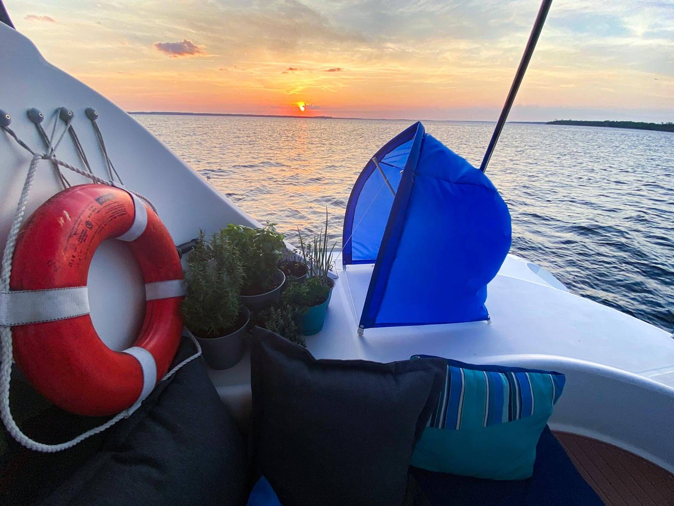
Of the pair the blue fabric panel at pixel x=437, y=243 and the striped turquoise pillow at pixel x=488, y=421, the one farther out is the blue fabric panel.
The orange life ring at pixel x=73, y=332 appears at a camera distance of 800 mm.
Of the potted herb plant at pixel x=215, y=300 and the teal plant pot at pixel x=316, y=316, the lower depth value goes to the potted herb plant.
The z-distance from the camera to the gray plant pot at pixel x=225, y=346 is 1140 mm.
